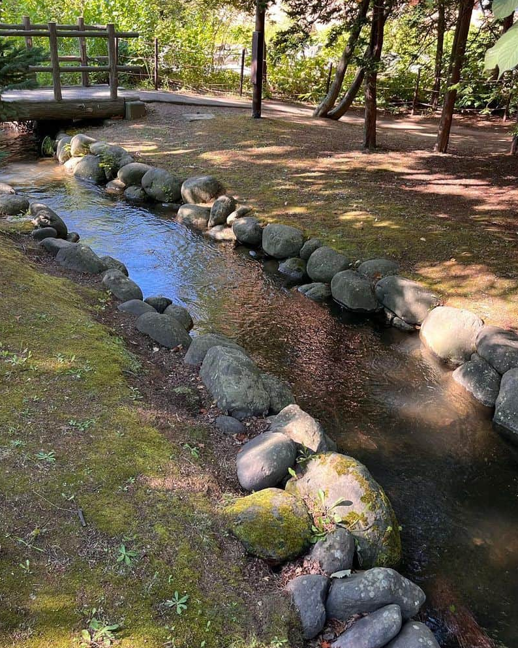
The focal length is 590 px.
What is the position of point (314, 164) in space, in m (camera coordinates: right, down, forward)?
(1.01, -2.91, 10.71)

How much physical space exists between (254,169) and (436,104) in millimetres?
7406

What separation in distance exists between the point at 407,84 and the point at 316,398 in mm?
14823

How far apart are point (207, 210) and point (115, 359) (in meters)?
5.09

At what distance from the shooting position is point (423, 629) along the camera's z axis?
111 inches

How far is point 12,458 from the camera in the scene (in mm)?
3085

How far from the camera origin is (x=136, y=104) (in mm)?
13378

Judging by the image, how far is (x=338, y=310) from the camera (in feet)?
22.5

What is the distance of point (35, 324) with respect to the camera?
14.7ft

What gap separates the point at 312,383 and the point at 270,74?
15362 mm

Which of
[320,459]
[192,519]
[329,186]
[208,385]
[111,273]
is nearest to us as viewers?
[192,519]

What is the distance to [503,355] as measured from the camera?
5285 mm

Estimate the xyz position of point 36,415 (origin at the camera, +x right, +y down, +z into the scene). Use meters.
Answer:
(-1.31, 0.54, 3.47)

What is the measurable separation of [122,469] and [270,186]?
23.6ft

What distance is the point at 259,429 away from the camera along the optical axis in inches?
164

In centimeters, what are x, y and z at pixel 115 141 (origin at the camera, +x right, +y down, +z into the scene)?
(-292, -371, 1191)

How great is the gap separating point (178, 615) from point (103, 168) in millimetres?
9217

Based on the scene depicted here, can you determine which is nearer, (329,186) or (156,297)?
(156,297)

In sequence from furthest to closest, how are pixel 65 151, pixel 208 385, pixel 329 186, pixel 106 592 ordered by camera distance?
pixel 65 151 > pixel 329 186 > pixel 208 385 > pixel 106 592

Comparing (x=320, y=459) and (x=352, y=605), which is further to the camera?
(x=320, y=459)

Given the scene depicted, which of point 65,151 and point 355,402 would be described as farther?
point 65,151

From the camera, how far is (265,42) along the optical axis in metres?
18.0

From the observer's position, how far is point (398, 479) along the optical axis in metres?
4.26
